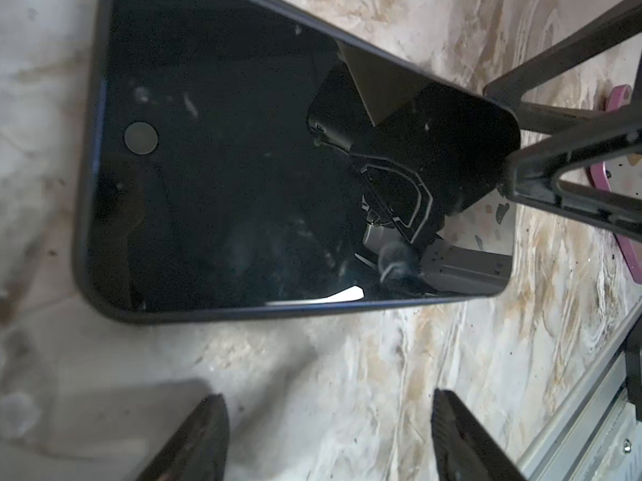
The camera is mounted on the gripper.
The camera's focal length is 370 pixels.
Would the gripper have to move left or right to meet the black phone?
Answer:
left
remaining fingertip advance to the black phone, in centimeters?
Answer:
around 3.4 cm
To aim the TCP right at the black phone, is that up or down in the image?
Answer:
up
